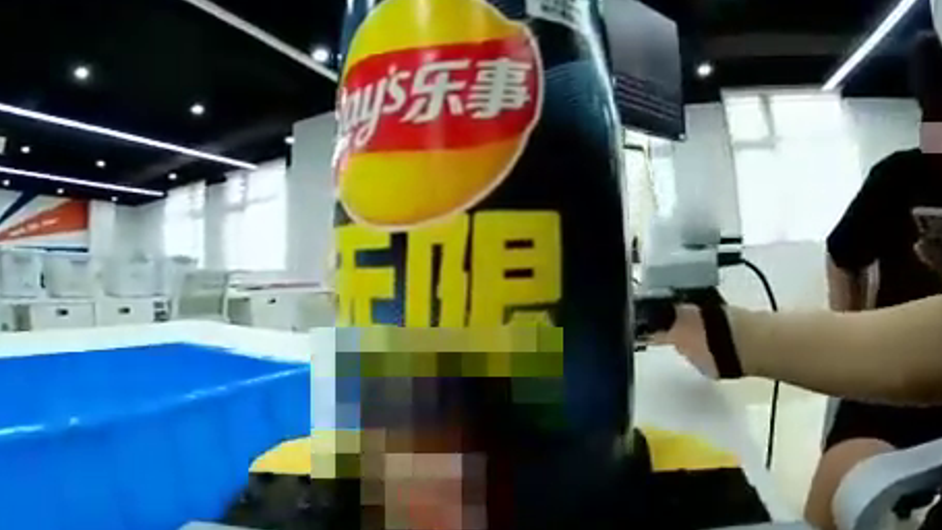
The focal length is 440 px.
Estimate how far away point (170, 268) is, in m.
2.082
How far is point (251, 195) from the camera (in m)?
5.124
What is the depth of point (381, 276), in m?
0.070
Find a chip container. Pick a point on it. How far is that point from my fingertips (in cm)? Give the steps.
Where the fingertips would meet: at (487, 394), depth ≈ 12.4 cm
Chip container: at (477, 303), depth ≈ 6.8 cm
Forward = object depth - fingertip depth = 6.8 - 12.4 = -5.6 cm
Right of the fingertips ≈ 0.0 cm
Down from the fingertips ≈ -3.8 cm
Straight-line distance = sqrt(forward^2 + right^2 + down^2) = sqrt((-5.6)^2 + 0.0^2 + (-3.8)^2) = 6.8 cm
